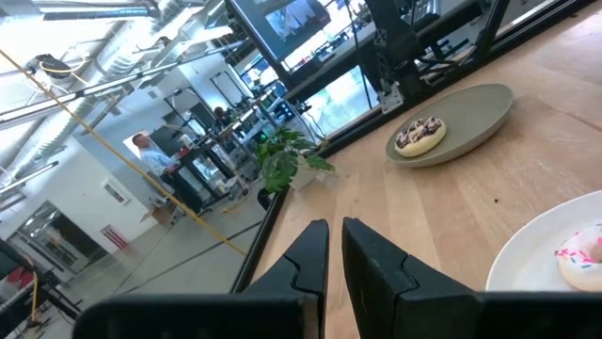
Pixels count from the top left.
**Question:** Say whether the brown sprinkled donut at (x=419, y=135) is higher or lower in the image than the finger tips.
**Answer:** Higher

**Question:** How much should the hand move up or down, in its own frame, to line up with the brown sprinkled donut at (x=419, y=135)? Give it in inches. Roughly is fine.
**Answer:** Down by 2 inches

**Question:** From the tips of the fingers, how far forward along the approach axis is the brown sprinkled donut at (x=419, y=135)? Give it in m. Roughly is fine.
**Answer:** 0.36 metres

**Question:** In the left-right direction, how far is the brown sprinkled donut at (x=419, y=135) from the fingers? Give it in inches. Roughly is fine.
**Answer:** Right by 7 inches

